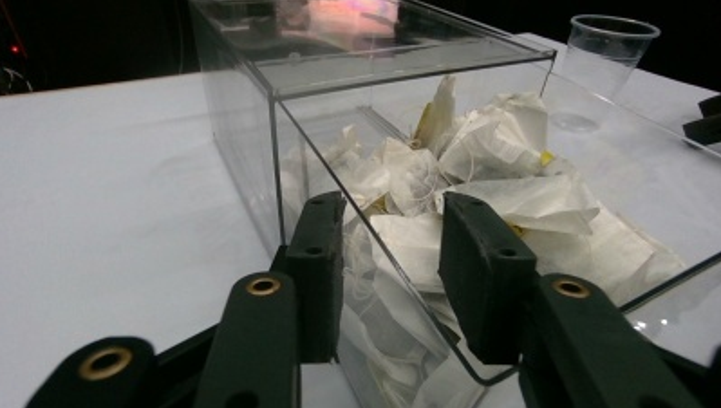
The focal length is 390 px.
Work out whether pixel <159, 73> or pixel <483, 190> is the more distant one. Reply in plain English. Depth comparison of pixel <159, 73> and pixel <483, 190>: the farther is pixel <159, 73>.
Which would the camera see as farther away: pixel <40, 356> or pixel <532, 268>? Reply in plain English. Between pixel <40, 356> and pixel <532, 268>, the object deeper in the scene is pixel <40, 356>.
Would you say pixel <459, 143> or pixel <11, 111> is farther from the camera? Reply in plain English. Between pixel <459, 143> and pixel <11, 111>, the object deeper in the scene is pixel <11, 111>.
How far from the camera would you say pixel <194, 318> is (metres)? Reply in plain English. Relative to the camera, pixel <194, 318> sits at a depth of 0.197 m.
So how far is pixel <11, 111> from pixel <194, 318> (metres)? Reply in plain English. Between pixel <11, 111> and pixel <194, 318>, the distance is 0.323 m.
